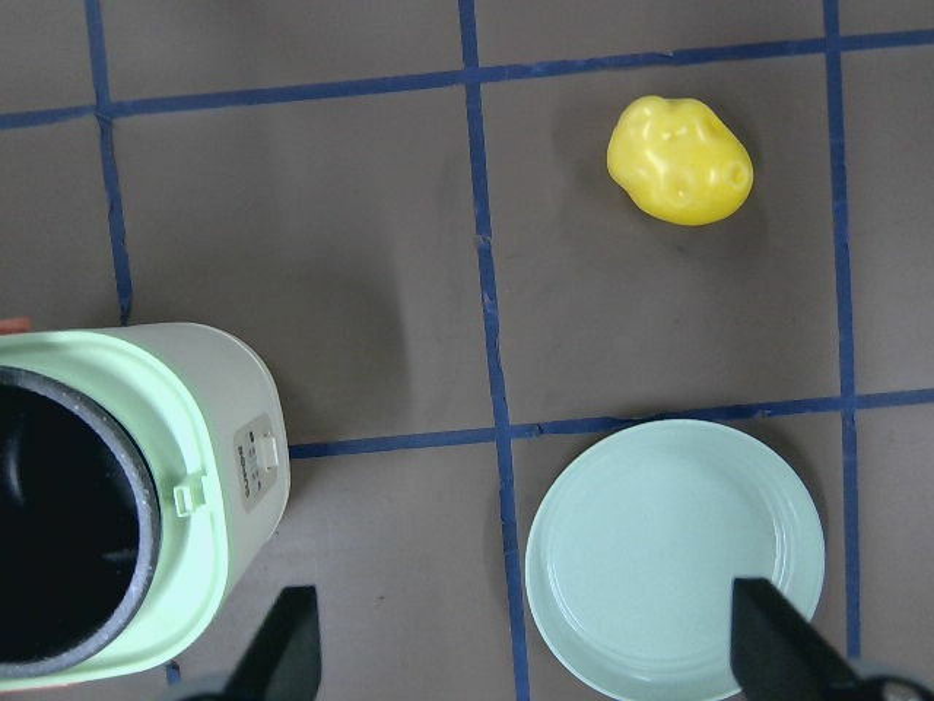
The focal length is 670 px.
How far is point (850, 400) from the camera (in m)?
0.466
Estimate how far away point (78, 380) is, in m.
0.293
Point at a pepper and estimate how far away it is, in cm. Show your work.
Position in the image: (679, 161)
Endpoints: (629, 107), (726, 216)
Apparent size = sqrt((726 - 629)^2 + (216 - 107)^2) = 146 px
Real size ≈ 9.0 cm
Distance = focal length * real size / apparent size = 670 * 9.0 / 146 = 41.3 cm
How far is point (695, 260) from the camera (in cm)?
45.7
